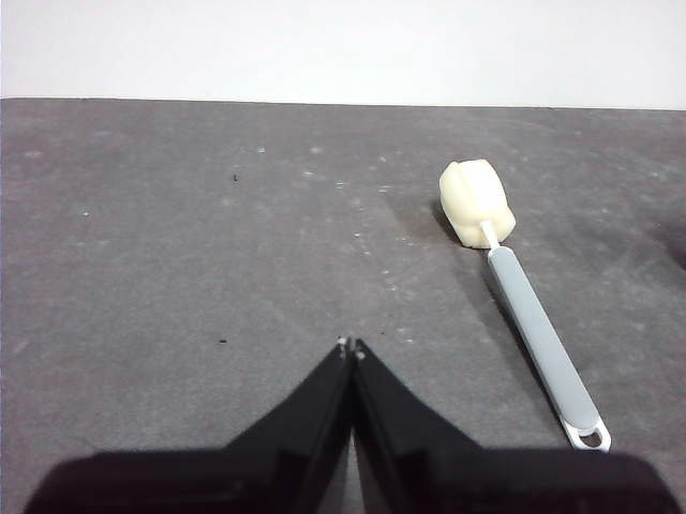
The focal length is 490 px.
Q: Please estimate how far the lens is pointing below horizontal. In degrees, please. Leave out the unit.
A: 33
